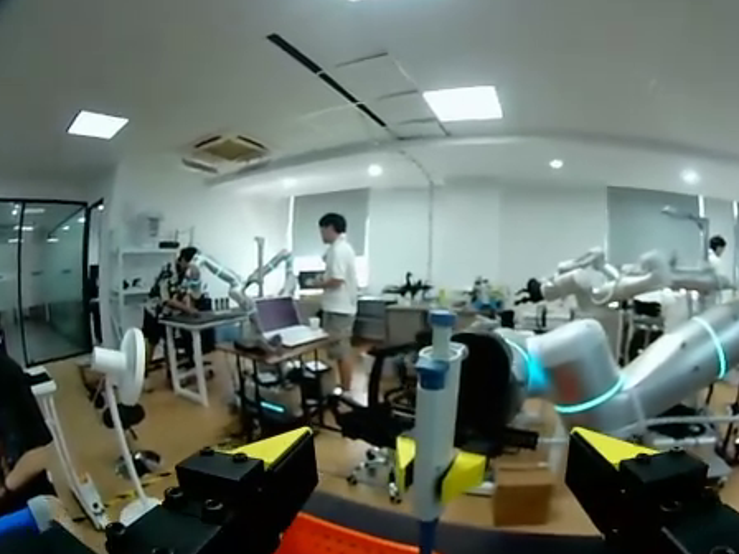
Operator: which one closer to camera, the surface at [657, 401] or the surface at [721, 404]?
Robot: It's the surface at [657, 401].
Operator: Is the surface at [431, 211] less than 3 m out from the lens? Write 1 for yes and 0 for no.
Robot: 0
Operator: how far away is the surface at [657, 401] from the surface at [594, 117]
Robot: About 3.15 m, straight-line.
